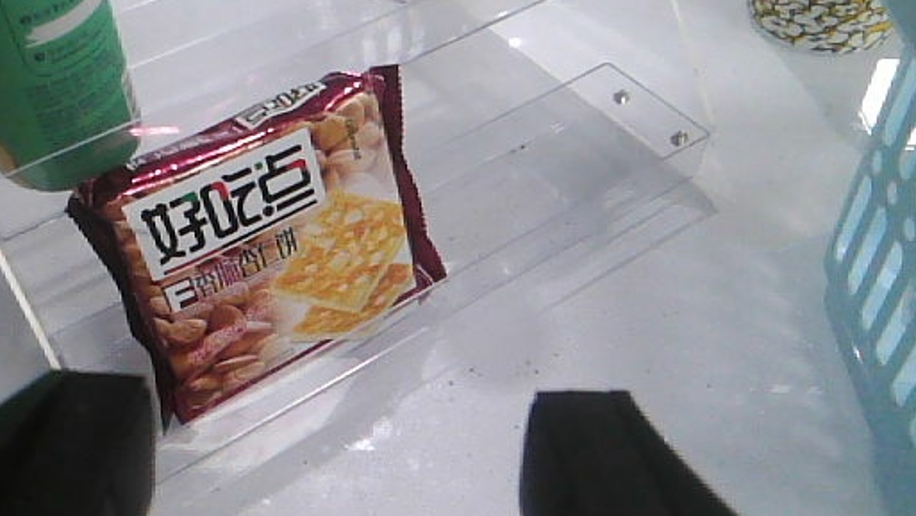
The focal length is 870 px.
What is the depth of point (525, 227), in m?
0.478
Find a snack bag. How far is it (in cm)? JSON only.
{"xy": [252, 241], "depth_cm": 35.8}
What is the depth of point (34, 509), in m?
0.086
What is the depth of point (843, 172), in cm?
49.3
